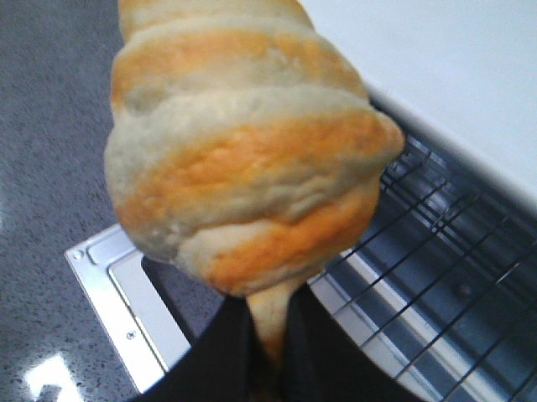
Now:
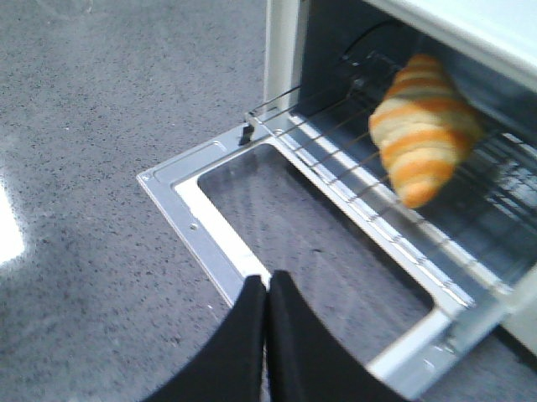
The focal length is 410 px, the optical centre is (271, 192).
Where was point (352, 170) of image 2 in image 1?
hidden
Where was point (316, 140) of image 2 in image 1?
hidden
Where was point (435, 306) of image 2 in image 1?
out of view
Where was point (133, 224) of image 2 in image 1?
[64, 310]
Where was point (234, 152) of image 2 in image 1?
hidden
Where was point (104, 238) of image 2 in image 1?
[25, 330]
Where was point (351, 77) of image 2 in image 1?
hidden
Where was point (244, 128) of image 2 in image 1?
hidden
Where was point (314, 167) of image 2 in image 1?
hidden
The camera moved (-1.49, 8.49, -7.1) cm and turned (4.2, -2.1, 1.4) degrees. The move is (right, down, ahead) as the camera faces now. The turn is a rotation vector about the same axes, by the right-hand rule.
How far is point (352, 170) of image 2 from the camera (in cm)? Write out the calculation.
Match in image 1: hidden, so can't triangulate
Estimated depth ≈ 37.7 cm
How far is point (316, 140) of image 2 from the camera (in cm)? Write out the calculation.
Match in image 1: hidden, so can't triangulate
Estimated depth ≈ 40.2 cm
